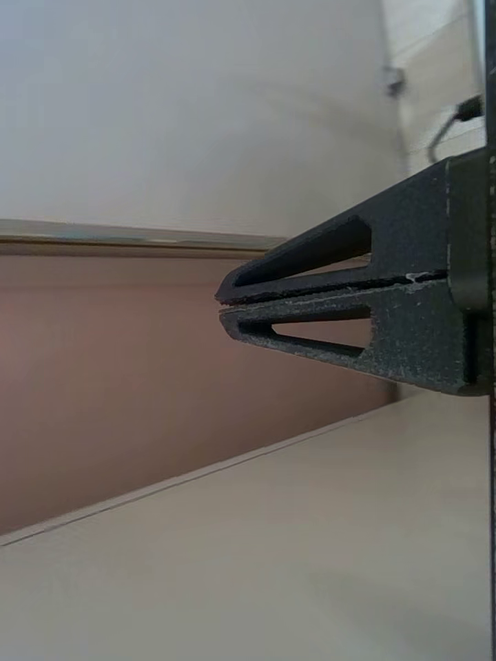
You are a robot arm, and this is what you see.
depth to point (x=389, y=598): 0.29 meters
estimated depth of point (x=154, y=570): 0.37 meters
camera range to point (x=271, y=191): 0.76 meters
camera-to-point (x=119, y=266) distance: 0.66 meters
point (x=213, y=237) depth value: 0.69 meters
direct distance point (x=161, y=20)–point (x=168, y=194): 0.26 meters
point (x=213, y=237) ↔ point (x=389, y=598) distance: 0.54 meters
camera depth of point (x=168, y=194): 0.66 meters
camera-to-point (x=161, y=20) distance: 0.67 meters
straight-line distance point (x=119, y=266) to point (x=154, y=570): 0.43 meters
